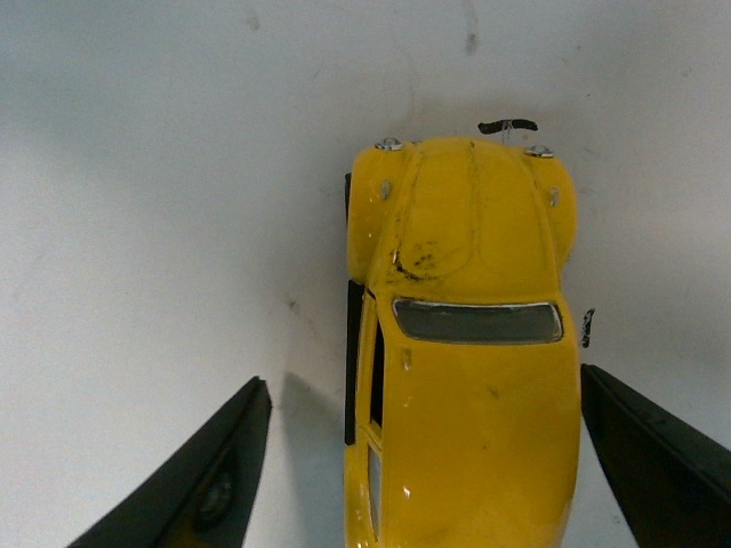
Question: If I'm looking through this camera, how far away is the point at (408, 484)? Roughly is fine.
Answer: The depth is 3 inches.

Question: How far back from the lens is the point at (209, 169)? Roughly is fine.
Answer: Depth: 4 inches.

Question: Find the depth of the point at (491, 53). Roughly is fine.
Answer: Roughly 5 inches.

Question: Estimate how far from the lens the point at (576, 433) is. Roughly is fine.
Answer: I'd say 3 inches.

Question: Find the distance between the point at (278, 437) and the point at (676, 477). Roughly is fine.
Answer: 3 inches

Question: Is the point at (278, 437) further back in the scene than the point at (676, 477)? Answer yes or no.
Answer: yes

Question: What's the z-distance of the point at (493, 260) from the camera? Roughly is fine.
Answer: It's about 3 inches away.

